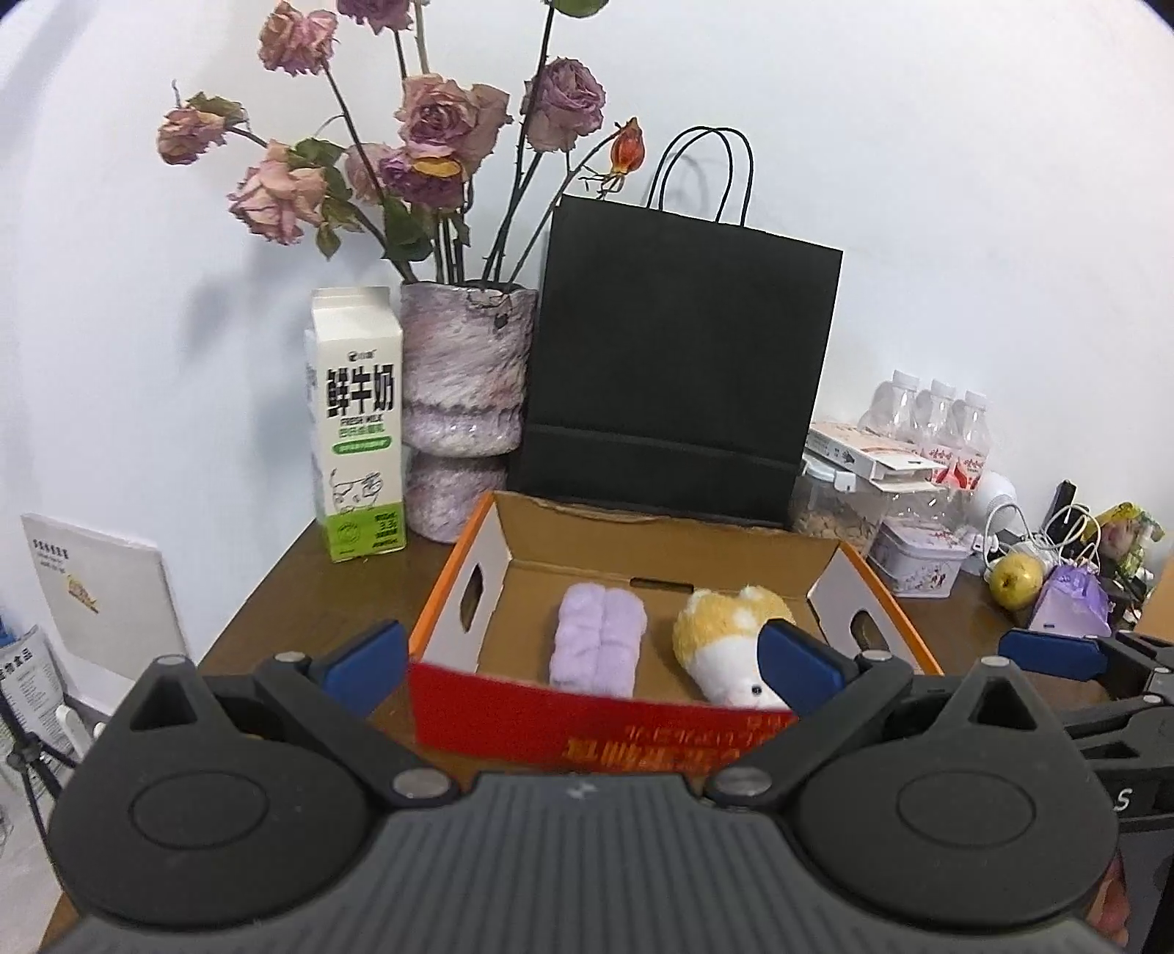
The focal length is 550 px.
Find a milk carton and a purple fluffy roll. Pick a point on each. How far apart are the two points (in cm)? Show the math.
Milk carton: at (360, 419), depth ≈ 41.0 cm
Purple fluffy roll: at (599, 639), depth ≈ 33.5 cm
Difference across the image ≈ 24.1 cm
Depth difference = 41.0 - 33.5 = 7.5 cm
Distance = sqrt(difference across the image^2 + depth difference^2) = sqrt(24.1^2 + 7.5^2) = 25.2 cm
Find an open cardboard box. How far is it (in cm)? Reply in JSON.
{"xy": [507, 716], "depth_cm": 26.0}
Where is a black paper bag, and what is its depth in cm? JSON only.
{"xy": [676, 368], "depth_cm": 44.8}
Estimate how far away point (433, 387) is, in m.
0.43
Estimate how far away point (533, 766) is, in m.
0.28
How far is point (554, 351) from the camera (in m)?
0.44
